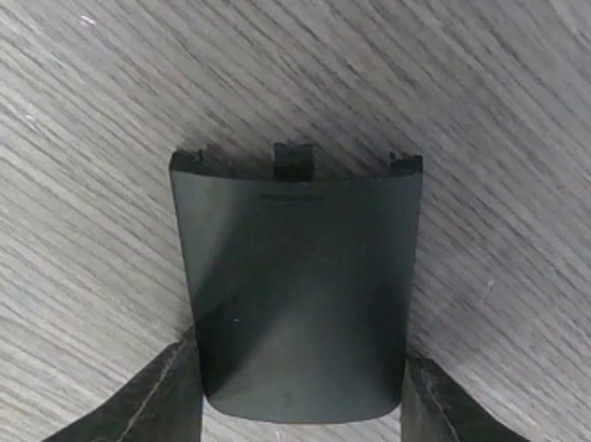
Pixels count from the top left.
Estimate the true distance between the surface at (x=300, y=17) and the surface at (x=541, y=397). (in cm) Just the number.
=> 8.9
The surface at (x=470, y=58) is how far from the camera? (in cm) Just the number.
=> 11.1
Along the viewing direction, how far away is the surface at (x=300, y=17)? (in cm) Just the number.
=> 10.9
How far off is the surface at (x=564, y=177) from whoever took this picture? (in cm) Just the number.
=> 12.2
